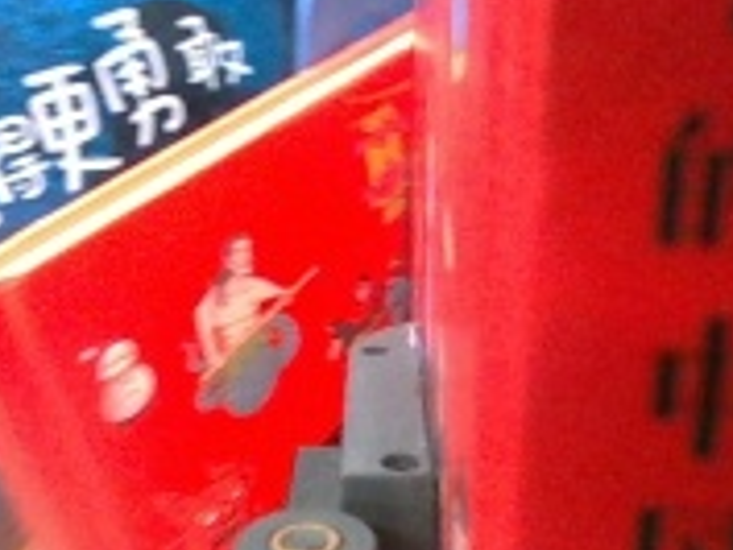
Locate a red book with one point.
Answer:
(693, 349)

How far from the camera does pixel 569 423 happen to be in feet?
0.132

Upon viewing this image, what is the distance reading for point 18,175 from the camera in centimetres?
21.6

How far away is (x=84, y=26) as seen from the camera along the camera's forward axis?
22.6 centimetres

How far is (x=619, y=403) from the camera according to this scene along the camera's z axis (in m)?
0.040

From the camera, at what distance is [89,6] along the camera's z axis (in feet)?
0.741

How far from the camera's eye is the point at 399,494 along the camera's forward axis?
0.079 metres

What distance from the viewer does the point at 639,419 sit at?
4.0 centimetres
